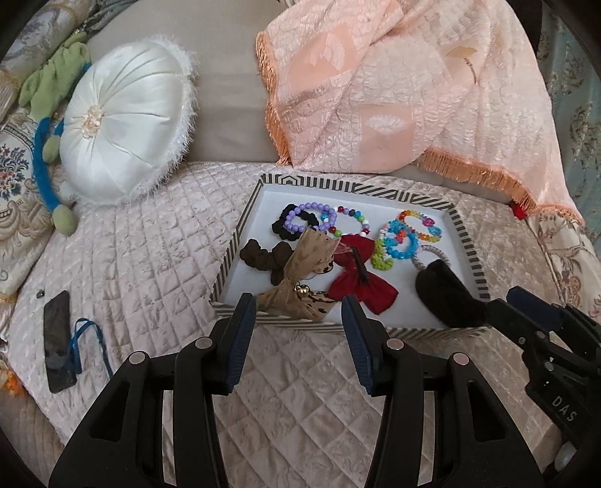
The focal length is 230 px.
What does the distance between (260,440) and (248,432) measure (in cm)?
1.4

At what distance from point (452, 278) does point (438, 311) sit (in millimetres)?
42

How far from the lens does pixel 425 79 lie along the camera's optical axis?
0.30 m

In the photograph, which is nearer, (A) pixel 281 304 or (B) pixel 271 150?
(A) pixel 281 304

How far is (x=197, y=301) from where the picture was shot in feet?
0.82

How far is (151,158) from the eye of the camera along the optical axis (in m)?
0.33

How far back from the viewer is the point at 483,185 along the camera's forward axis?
0.38 m

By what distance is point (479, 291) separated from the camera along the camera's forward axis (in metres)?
0.23

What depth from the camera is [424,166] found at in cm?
39.8

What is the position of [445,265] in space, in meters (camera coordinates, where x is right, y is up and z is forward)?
(0.170, -0.023, 0.227)

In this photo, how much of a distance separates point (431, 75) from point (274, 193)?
382 mm

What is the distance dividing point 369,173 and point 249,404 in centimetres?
42.5

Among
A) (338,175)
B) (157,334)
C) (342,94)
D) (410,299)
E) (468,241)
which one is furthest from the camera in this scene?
(338,175)

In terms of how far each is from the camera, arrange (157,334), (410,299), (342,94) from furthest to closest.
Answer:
(342,94) > (410,299) > (157,334)

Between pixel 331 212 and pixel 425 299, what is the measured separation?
0.18 meters

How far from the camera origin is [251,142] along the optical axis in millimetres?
462

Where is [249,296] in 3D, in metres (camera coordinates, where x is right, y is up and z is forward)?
(-0.024, -0.025, 0.113)

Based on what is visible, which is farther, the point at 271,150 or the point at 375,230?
the point at 271,150

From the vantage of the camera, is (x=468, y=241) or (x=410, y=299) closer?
(x=410, y=299)

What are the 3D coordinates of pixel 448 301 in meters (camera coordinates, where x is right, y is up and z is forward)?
(0.169, -0.062, 0.214)

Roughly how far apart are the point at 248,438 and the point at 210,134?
54.5 cm

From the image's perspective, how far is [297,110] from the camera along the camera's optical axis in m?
0.36

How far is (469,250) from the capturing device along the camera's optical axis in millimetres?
275
